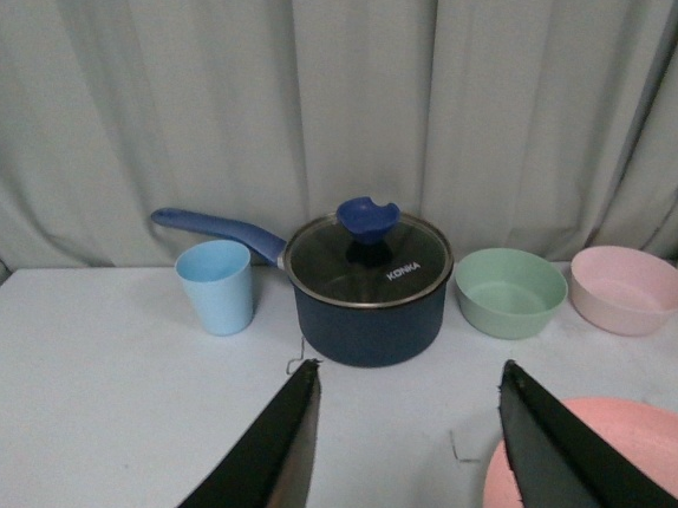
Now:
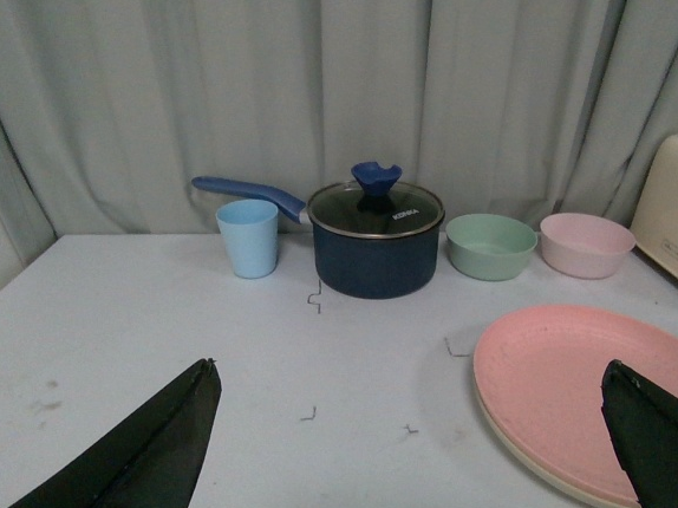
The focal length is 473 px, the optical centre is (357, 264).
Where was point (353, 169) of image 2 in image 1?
[340, 210]
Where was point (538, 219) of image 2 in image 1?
[568, 250]
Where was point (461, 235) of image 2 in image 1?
[474, 280]
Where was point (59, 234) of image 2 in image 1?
[12, 268]
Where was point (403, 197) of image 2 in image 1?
[402, 241]
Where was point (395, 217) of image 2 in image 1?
[390, 277]
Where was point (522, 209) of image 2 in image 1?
[549, 238]
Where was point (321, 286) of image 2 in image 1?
[304, 346]
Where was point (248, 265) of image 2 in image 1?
[218, 321]
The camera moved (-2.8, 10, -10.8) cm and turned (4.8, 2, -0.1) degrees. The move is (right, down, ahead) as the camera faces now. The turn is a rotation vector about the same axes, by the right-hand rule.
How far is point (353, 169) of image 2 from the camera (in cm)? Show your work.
Same point in image 1: (340, 210)
Lens distortion: small
With the camera's turn undone = (340, 210) rotated by (-4.8, -2, 0.1) degrees = (324, 250)
Disparity in y = 250 - 169 = 81 px
Pixels from centre = 250 - 264 = -14 px
Depth = (focal length · move down - pixels from centre · move ahead) / disparity = (473 · 10 - (-14) · (-10.8)) / 81 = (4730 - 151.2) / 81 = 4578.8 / 81 = 56.5 cm
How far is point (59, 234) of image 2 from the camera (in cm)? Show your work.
Same point in image 1: (12, 268)
Lens distortion: small
With the camera's turn undone = (12, 268) rotated by (-4.8, -2, 0.1) degrees = (-16, 308)
Disparity in x = -16 - 59 = -75 px
Pixels from centre = -16 - 357 = -373 px
Depth = (focal length · move right - pixels from centre · move ahead) / disparity = (473 · (-2.8) - (-373) · (-10.8)) / (-75) = (-1324.4 - 4028.4) / (-75) = -5352.8 / (-75) = 71.4 cm
